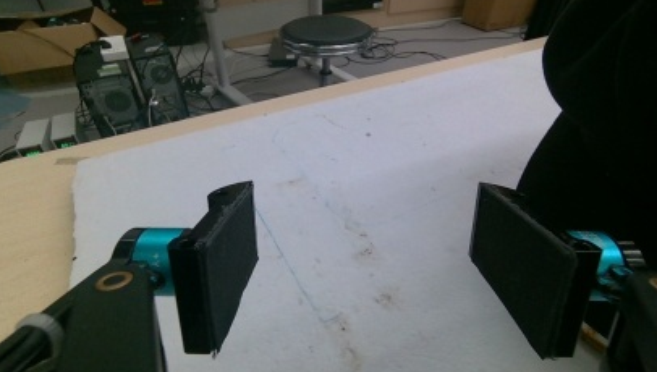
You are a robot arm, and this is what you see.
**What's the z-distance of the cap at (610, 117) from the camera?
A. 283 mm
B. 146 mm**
B. 146 mm

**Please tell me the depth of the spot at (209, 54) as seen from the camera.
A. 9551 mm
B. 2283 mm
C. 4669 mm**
B. 2283 mm

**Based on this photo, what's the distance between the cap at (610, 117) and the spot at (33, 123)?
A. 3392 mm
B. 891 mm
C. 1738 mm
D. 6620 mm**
C. 1738 mm

